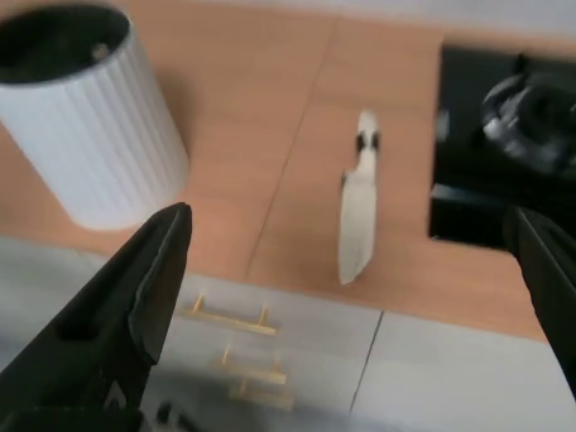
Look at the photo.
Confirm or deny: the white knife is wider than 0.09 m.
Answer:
no
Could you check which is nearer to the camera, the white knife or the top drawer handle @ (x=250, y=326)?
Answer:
The white knife is nearer the lens.
